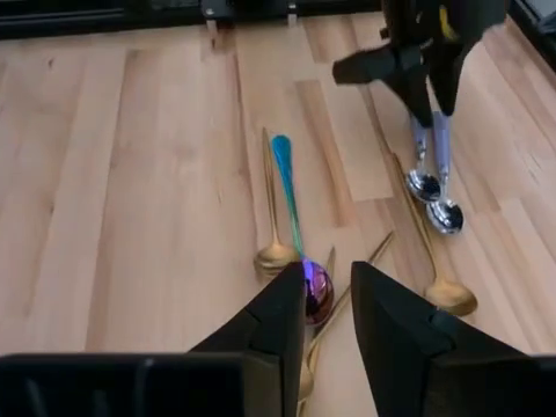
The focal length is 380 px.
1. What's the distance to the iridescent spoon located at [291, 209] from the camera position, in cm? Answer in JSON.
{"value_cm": 34.8}
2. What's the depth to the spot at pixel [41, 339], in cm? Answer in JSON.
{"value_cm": 29.0}
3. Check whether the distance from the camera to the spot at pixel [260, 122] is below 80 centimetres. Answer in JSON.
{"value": true}
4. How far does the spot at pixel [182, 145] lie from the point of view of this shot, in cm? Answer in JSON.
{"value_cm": 39.5}
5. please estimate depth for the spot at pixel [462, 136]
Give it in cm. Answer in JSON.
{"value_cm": 39.3}
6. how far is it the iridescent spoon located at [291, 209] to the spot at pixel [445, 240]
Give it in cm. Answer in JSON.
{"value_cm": 14.1}
